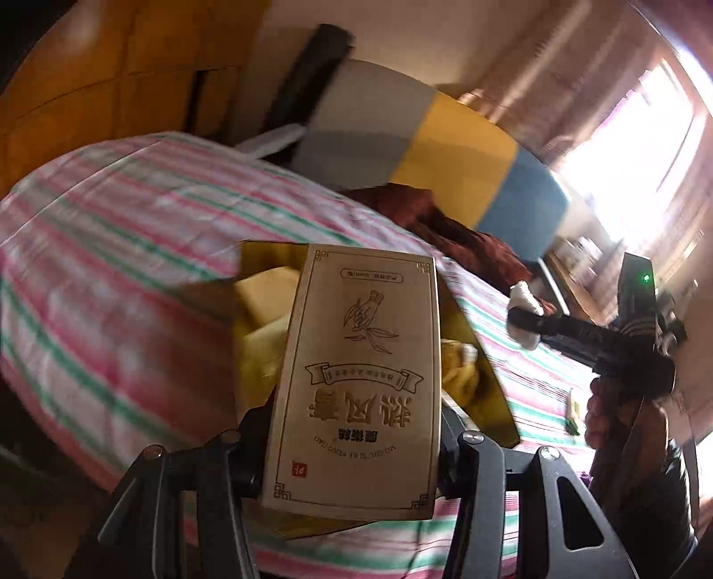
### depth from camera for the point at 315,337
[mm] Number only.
90

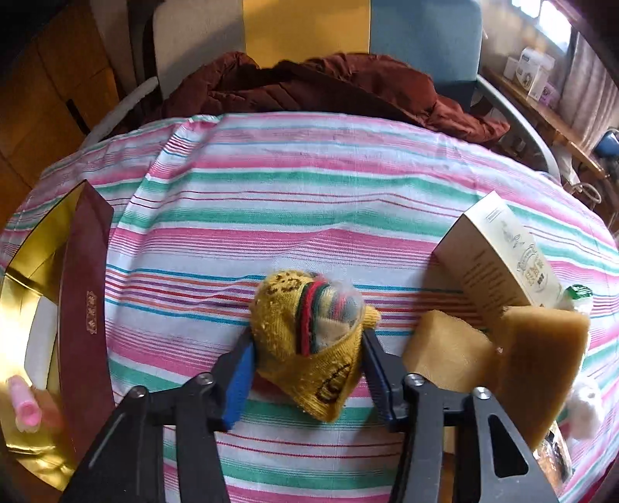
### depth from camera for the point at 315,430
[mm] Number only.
116

